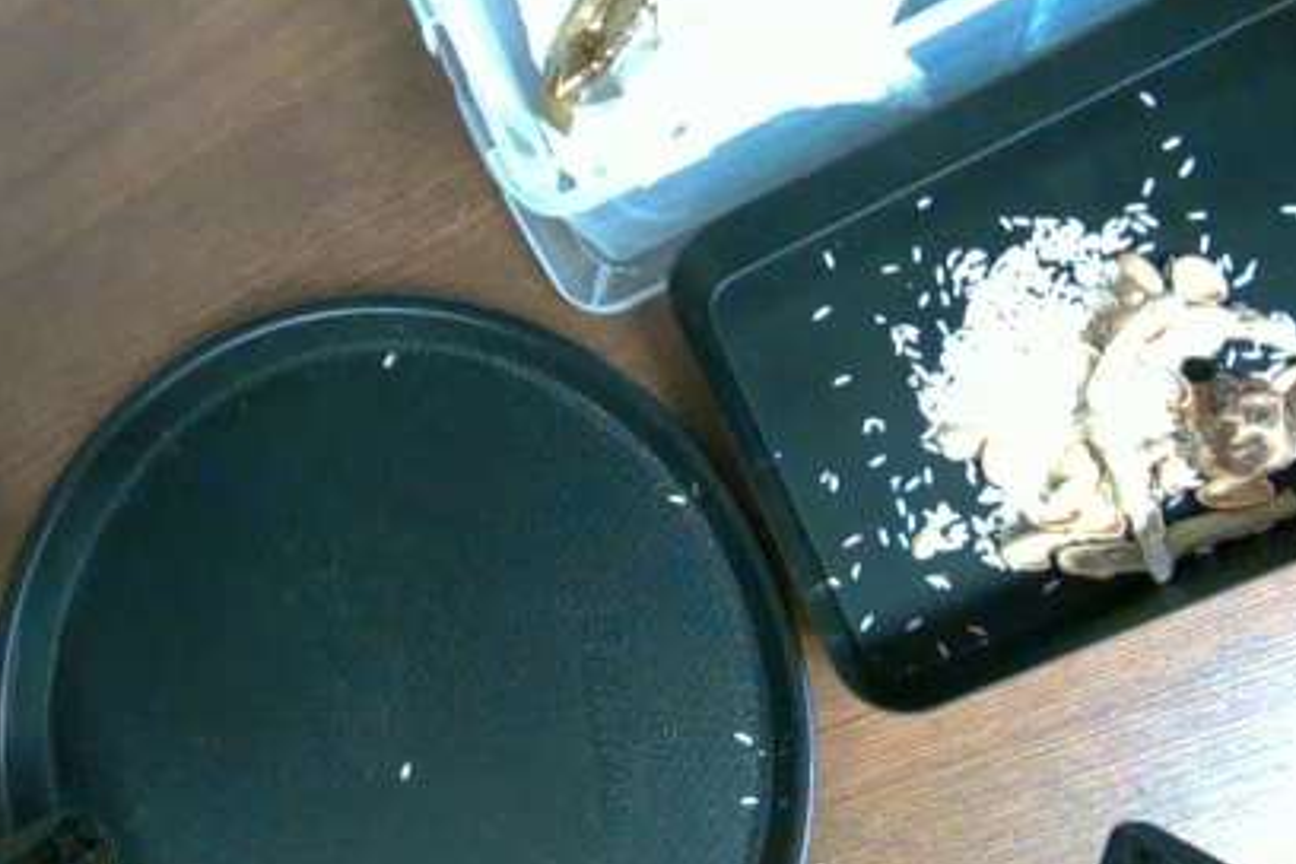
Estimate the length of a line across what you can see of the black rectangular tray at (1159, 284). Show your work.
True size ≈ 19.7 cm
Edges: (1058, 49), (1278, 563)
Size in the image = √((1278 − 1058)² + (563 − 49)²) = 559 px
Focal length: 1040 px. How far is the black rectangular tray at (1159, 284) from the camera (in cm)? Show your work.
Distance from the camera = focal length × true size ÷ size in the image = 1040 × 19.7 ÷ 559 = 36.7 cm
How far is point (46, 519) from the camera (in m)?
0.461
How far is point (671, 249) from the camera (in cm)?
41.0
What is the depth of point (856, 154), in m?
0.382
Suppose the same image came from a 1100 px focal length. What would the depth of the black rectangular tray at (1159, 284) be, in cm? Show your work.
Distance from the camera = focal length × true size ÷ size in the image = 1100 × 19.7 ÷ 559 = 38.8 cm
